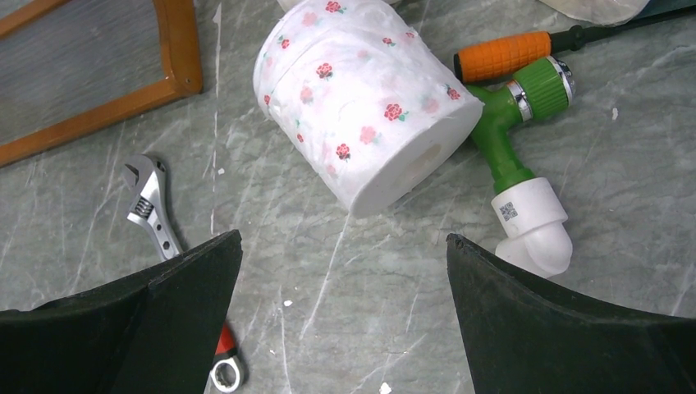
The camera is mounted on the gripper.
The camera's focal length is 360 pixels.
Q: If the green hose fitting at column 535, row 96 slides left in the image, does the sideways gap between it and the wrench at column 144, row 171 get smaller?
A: yes
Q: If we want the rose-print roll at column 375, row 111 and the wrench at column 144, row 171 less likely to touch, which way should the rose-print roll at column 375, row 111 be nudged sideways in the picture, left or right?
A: right
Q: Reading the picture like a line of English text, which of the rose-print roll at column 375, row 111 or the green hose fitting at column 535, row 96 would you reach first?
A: the rose-print roll
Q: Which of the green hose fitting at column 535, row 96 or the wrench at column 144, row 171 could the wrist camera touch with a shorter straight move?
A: the green hose fitting
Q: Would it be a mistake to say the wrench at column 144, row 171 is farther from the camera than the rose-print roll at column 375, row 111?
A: no
